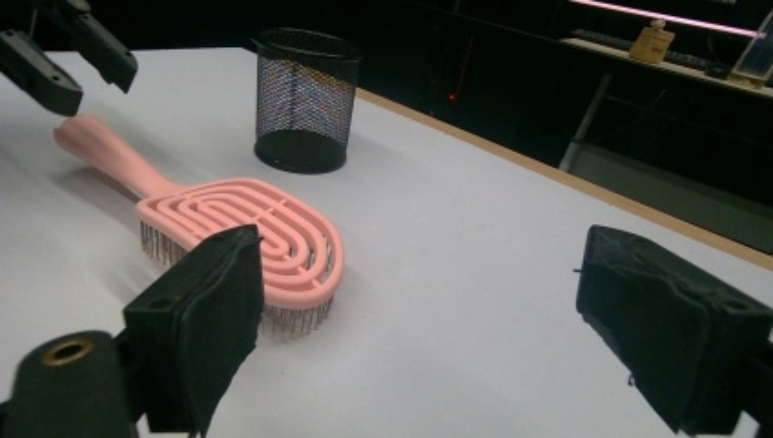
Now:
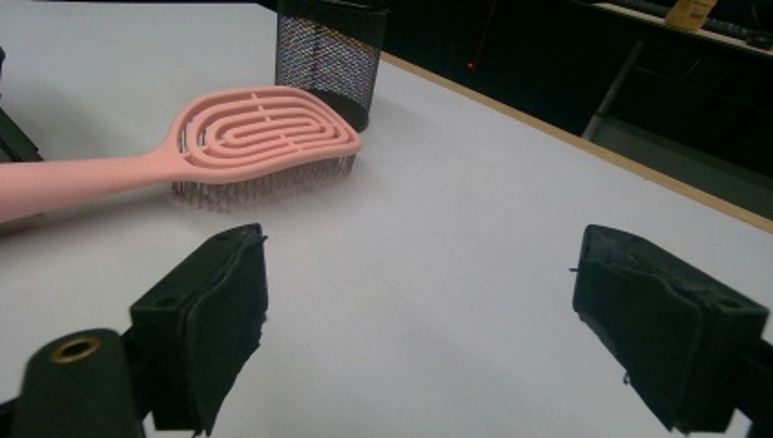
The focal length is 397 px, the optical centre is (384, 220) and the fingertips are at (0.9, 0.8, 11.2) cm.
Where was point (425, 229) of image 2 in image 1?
[398, 259]
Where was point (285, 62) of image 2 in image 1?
[266, 102]
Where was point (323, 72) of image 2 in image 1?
[301, 110]
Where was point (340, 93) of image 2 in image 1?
[317, 131]
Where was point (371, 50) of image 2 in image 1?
[347, 88]
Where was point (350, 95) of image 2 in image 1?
[327, 133]
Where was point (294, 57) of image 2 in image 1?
[274, 97]
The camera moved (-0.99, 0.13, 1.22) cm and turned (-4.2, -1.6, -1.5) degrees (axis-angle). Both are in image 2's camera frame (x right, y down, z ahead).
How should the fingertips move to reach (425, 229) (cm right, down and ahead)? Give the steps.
Same point in image 1: (398, 259)
Lens distortion: small
Without the rotation = (398, 259) rotated by (4.2, 1.6, 1.5) degrees = (408, 230)
Shift in x = 408 - 425 = -17 px
Pixels from centre = 408 - 384 = 24 px
Depth = (focal length × move right - pixels from centre × move ahead) / shift = (397 × (-0.99) - 24 × 1.22) / (-17) = (-393.03 - 29.28) / (-17) = -422.31 / (-17) = 24.8 cm
Right of the camera = (x - centre x) × depth / focal length = (425 - 384) × 24.8 / 397 = 2.6 cm
Down from the camera = (y - centre y) × depth / focal length = (229 - 220) × 24.8 / 397 = 0.6 cm
From the fingertips = (right, down, depth) - fingertips = (2.6, 0.6, 24.8) - (0.9, 0.8, 11.2) = (1.7, -0.2, 13.6) cm
Between the fingers? no
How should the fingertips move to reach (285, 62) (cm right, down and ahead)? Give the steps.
Same point in image 1: (266, 102)
Lens distortion: small
Without the rotation = (266, 102) rotated by (4.2, 1.6, 1.5) degrees = (279, 68)
Shift in x = 279 - 285 = -6 px, too small to triangulate
Depth by eye ≈ 29.5 cm
Right of the camera = (x - centre x) × depth / focal length = (285 - 384) × 29.5 / 397 = -7.4 cm
Down from the camera = (y - centre y) × depth / focal length = (62 - 220) × 29.5 / 397 = -11.7 cm
From the fingertips = (right, down, depth) - fingertips = (-7.4, -11.7, 29.5) - (0.9, 0.8, 11.2) = (-8.3, -12.5, 18.3) cm
Between the fingers? no
